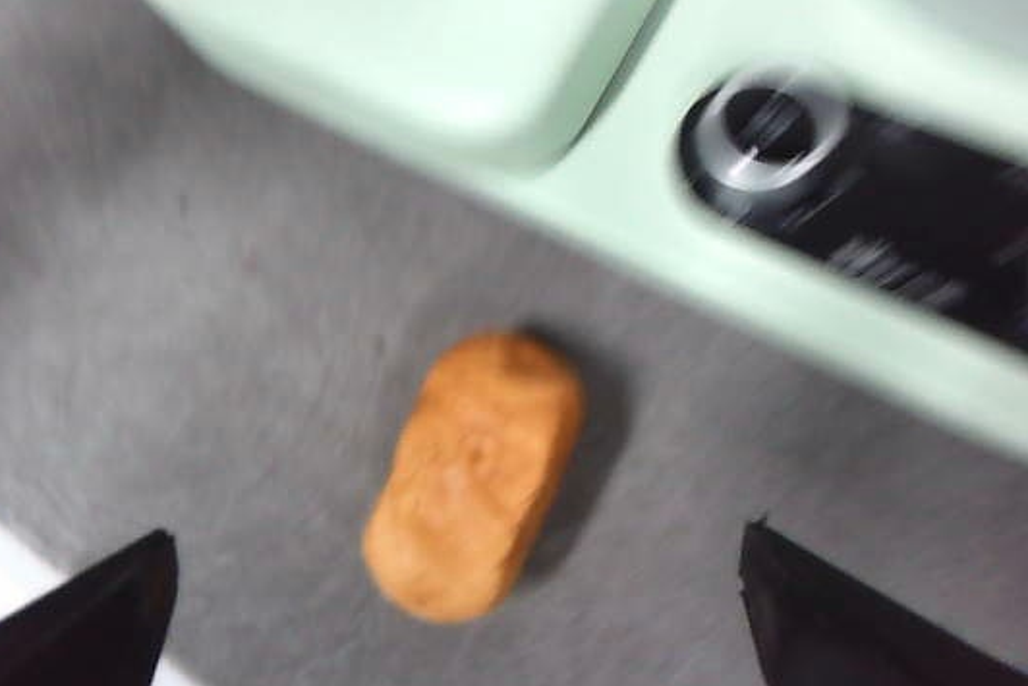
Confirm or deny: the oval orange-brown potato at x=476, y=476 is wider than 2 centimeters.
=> yes
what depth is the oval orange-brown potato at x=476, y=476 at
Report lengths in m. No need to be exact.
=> 0.26 meters
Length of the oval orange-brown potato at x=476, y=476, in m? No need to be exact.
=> 0.09 meters
